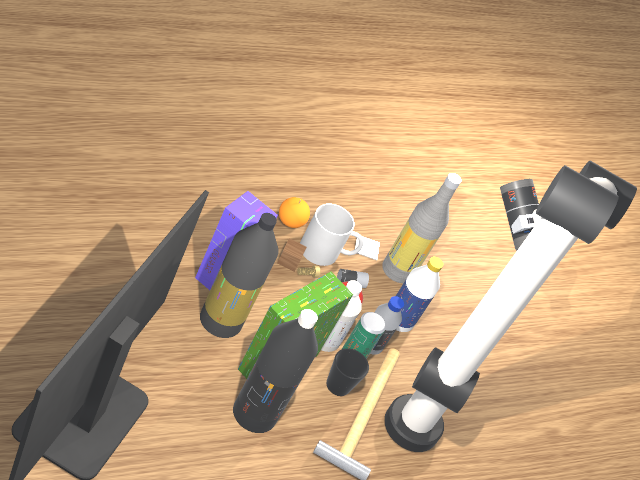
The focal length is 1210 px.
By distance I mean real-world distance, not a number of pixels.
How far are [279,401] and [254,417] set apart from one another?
70mm

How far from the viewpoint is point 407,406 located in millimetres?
2330

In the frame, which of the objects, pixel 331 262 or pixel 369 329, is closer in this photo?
pixel 369 329

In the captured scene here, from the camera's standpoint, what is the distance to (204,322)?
7.743 feet

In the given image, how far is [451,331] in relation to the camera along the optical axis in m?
2.59

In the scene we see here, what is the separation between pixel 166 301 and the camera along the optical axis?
2.38m

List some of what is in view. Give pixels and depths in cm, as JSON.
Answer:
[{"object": "bottle", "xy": [420, 232], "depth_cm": 251.4}, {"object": "cup", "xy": [346, 371], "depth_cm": 239.0}]

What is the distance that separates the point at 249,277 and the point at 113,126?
0.61m

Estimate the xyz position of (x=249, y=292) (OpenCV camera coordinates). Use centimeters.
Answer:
(-13.2, 9.9, 226.6)

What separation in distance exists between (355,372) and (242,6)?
113.6 centimetres

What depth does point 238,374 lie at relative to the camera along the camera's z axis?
2.32m

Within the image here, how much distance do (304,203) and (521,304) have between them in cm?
70.2

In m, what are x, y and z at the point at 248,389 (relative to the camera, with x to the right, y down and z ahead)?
(-0.130, 0.272, 2.192)

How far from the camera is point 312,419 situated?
2.31 meters

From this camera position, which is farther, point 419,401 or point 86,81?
point 86,81

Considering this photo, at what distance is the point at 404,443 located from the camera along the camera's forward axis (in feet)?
7.64

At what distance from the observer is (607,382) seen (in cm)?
264.9

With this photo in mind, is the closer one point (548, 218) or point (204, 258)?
point (548, 218)
